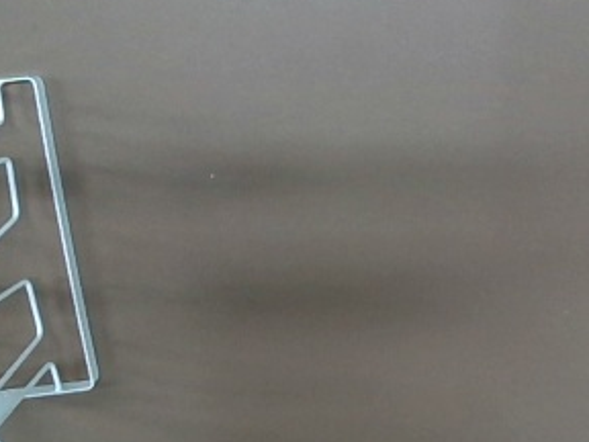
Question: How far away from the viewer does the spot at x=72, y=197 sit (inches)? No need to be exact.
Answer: 22

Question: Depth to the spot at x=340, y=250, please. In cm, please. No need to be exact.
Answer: 56

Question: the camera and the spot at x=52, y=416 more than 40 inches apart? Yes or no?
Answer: No.

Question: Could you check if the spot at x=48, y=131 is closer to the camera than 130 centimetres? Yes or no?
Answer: Yes.

